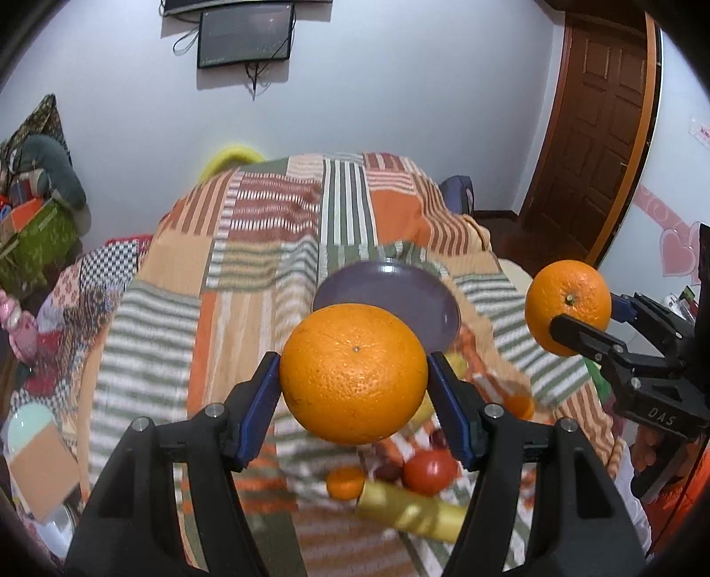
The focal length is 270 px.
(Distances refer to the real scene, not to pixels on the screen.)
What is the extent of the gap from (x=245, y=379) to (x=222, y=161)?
1.145 meters

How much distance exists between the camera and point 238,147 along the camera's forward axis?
3.497 feet

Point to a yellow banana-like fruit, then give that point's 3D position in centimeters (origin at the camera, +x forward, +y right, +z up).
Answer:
(413,515), at (15.0, 4.4, -17.5)

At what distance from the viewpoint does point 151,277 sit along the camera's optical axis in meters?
0.314

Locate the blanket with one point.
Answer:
[249, 284]

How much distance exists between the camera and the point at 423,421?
0.756ft

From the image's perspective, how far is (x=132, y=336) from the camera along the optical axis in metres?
0.245

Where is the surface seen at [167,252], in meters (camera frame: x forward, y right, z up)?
(0.358, -0.300, 0.054)

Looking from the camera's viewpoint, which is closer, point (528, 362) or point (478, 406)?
point (478, 406)

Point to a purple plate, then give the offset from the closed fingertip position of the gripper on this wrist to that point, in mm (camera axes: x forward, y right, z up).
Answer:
(400, 286), offset (264, 64, 34)

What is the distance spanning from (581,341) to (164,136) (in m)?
1.438

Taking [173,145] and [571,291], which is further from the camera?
[173,145]

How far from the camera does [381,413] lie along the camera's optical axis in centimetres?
9.1

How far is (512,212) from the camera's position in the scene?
205.2 cm

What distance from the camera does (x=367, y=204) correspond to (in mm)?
554

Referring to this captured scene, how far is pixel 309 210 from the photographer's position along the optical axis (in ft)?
1.692

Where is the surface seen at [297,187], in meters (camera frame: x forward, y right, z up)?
(0.522, -0.120, 0.200)

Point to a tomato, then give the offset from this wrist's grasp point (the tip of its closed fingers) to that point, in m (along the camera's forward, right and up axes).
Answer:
[429,472], offset (0.047, 0.060, -0.115)

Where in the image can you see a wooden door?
(595, 133)

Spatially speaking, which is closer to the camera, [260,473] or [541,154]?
[260,473]

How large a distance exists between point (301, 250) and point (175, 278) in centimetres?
20.4

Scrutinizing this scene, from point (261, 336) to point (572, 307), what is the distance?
12.77 inches

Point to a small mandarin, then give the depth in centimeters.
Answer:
(345, 482), 17.8 centimeters
